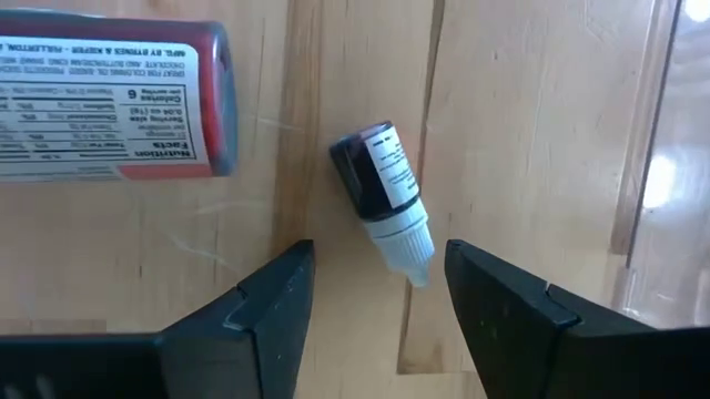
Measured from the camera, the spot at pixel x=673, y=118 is 133 millimeters away.
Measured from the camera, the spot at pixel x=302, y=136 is 107 millimeters away.
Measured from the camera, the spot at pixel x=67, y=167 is 70 millimeters away.
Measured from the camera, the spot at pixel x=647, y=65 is 128 millimeters away.
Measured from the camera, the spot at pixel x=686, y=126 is 134 millimeters away.
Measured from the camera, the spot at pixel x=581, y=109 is 125 millimeters away.
